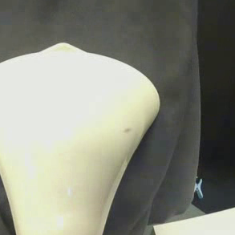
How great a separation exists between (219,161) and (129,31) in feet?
3.66

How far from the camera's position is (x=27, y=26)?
14.7cm

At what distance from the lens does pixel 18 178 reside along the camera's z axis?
0.380 feet

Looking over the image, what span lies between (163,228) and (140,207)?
463mm

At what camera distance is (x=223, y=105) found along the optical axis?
3.337 feet

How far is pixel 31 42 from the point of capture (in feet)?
0.50

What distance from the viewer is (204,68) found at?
97.5cm

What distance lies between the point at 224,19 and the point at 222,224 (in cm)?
76.8

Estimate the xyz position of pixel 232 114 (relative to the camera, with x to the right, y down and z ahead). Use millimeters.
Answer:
(474, -31, 1012)

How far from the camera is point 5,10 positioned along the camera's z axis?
0.449ft

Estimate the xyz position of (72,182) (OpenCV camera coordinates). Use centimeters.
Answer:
(-2.0, 3.4, 11.7)

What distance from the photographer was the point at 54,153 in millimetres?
118

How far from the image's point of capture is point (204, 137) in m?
1.13

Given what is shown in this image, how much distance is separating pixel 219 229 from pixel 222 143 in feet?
1.80

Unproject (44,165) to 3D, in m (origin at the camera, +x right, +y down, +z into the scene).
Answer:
(-0.033, 0.025, 0.116)

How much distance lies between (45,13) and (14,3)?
20 millimetres

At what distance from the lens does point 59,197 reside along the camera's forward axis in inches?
4.44

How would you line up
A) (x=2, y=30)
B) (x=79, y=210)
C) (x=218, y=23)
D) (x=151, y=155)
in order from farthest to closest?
(x=218, y=23)
(x=151, y=155)
(x=2, y=30)
(x=79, y=210)

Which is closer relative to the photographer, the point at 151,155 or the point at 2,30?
the point at 2,30

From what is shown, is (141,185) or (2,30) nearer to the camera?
(2,30)

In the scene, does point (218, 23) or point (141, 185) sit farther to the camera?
point (218, 23)

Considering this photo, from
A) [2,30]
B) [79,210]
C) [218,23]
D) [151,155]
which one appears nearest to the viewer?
[79,210]
